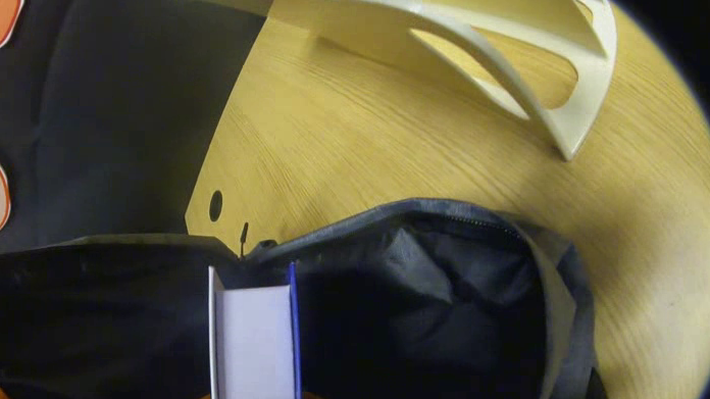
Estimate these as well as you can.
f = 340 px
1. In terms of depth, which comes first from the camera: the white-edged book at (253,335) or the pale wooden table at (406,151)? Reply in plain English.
Looks like the white-edged book.
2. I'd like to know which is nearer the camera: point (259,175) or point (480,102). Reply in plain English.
point (480,102)
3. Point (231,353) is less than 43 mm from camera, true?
no
